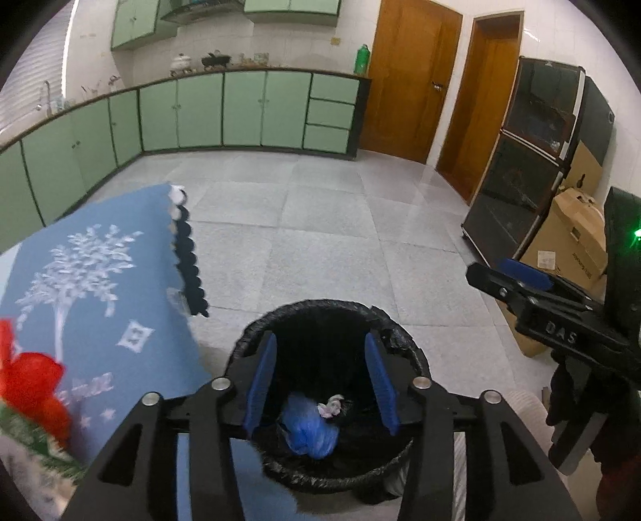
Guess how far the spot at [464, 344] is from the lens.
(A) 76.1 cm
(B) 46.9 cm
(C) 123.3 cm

A

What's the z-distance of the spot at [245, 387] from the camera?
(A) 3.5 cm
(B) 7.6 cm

B

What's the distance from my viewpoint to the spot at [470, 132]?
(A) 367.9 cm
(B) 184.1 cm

B

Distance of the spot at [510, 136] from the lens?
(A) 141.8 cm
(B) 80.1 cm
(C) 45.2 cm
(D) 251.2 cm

B

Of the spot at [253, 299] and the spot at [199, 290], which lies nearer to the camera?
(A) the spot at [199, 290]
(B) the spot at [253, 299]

A

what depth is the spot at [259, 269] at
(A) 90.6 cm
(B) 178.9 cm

A

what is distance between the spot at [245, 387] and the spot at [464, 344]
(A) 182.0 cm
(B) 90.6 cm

B

